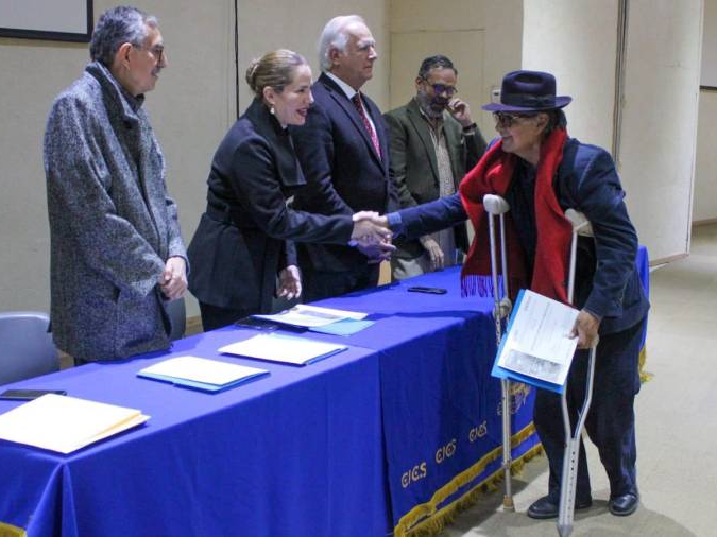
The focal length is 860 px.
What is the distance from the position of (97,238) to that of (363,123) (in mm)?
1360

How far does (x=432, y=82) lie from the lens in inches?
152

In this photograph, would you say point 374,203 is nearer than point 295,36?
Yes

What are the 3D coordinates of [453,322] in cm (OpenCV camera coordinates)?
(30, 17, 271)

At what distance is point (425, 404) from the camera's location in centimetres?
259

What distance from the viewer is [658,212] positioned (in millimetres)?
8215

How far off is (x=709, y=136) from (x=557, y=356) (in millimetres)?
10409

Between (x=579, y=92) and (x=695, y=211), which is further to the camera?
(x=695, y=211)

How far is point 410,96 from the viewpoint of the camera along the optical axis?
6784 mm

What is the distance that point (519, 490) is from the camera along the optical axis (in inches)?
123

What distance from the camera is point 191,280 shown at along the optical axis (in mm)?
2748

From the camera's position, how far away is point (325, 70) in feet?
10.5

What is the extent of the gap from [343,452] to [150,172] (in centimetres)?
90

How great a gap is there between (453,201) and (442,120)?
1028 millimetres

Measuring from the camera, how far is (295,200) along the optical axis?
3022 mm

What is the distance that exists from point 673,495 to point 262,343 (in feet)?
5.66

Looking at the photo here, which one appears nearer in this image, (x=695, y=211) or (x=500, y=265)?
(x=500, y=265)

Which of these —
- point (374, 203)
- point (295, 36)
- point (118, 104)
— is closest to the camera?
point (118, 104)

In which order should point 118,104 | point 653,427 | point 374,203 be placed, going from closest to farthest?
point 118,104
point 374,203
point 653,427

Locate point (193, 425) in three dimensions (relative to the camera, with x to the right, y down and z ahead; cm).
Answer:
(-34, 32, 176)

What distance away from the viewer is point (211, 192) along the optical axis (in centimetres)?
276

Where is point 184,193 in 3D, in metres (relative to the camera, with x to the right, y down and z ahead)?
(-1.10, -0.47, 5.44)

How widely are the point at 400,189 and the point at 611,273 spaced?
4.93 feet
